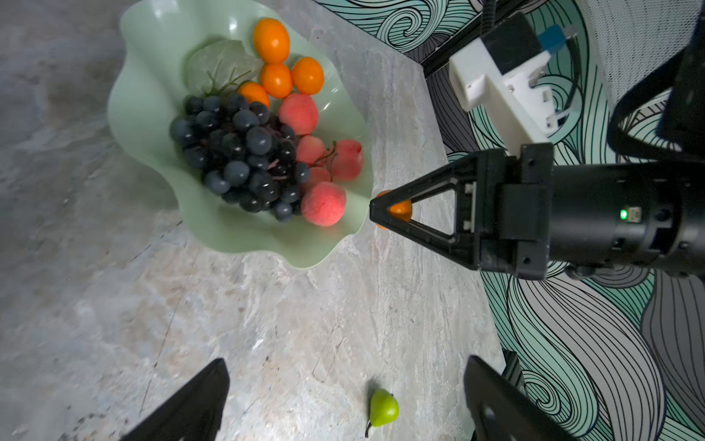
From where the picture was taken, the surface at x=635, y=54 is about thirty-eight centimetres away.
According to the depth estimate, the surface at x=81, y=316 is sixteen centimetres from the camera.
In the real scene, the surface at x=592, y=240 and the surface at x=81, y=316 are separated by thirty-one centimetres, point to point.
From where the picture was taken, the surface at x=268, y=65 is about twenty-four centimetres away.
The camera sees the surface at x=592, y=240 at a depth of thirteen centimetres.
